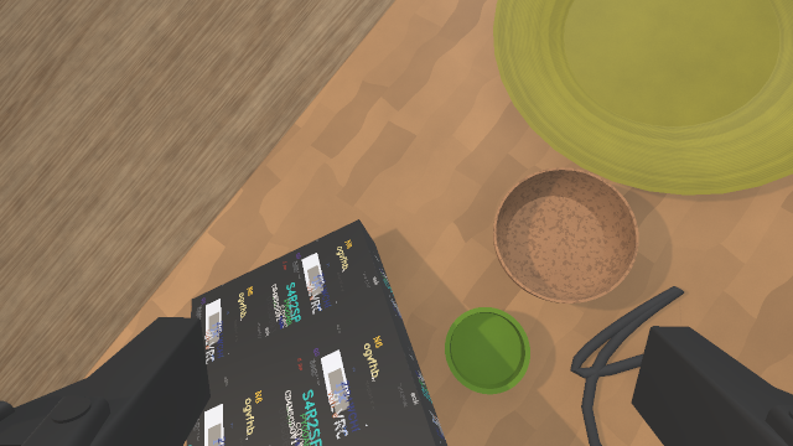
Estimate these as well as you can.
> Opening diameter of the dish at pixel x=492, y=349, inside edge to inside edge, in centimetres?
4 cm
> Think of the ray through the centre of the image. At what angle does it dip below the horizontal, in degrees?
75°
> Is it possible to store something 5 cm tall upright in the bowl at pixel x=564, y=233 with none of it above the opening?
no
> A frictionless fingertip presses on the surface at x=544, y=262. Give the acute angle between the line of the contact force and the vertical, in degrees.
0°
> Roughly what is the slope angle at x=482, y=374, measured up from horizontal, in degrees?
0°
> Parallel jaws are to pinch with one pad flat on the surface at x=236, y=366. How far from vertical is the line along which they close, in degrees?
26°
